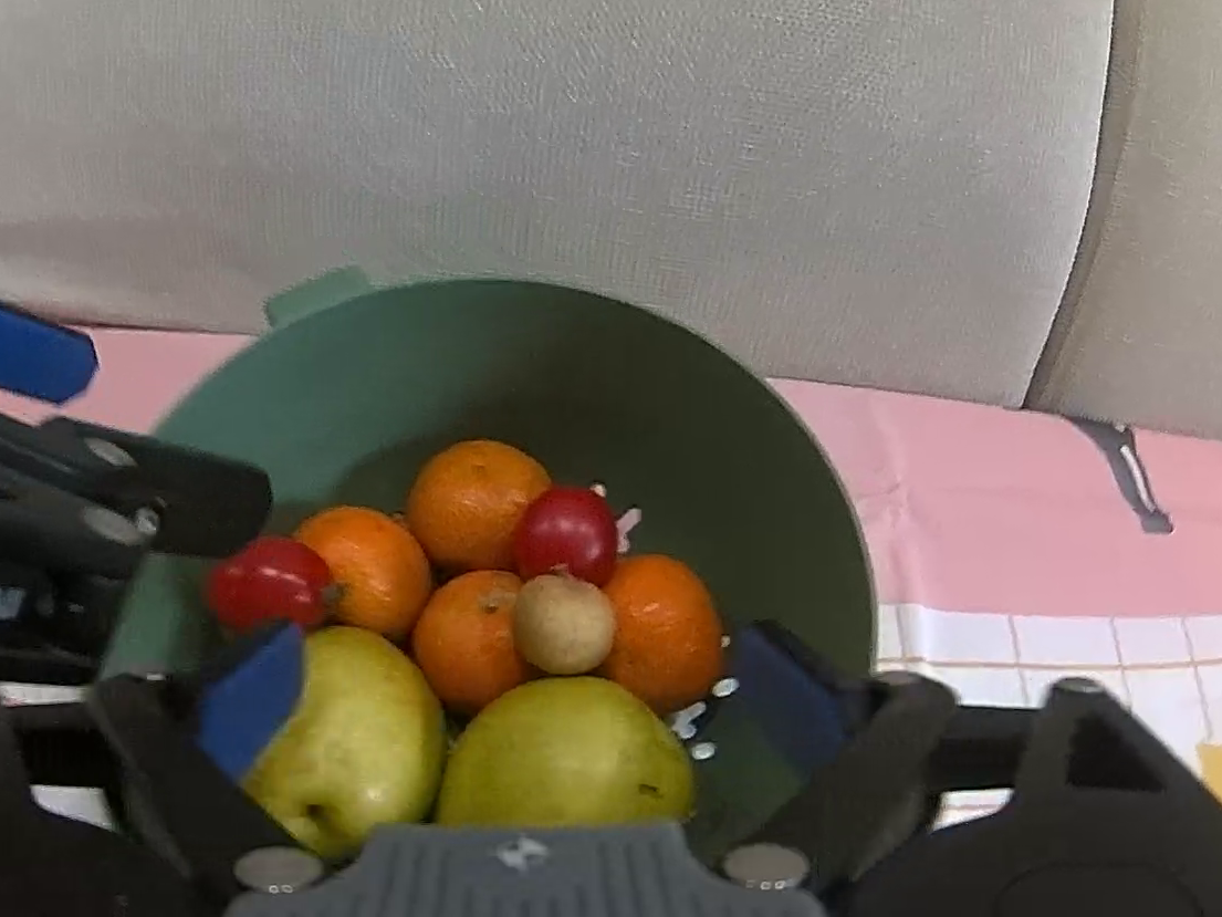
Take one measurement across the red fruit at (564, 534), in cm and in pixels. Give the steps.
Actual size ~ 2.8 cm
Opposite edges: (516, 530), (618, 539)
Size in the image = sqrt((618 - 516)**2 + (539 - 530)**2) = 102 px
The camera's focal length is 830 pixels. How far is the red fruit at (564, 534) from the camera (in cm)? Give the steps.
Distance = focal length * actual size / size in the image = 830 * 2.8 / 102 = 22.8 cm
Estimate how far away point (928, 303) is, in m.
0.322
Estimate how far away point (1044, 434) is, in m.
0.315
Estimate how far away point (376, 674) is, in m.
0.193
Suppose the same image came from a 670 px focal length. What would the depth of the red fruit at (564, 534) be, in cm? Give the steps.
Distance = focal length * actual size / size in the image = 670 * 2.8 / 102 = 18.4 cm
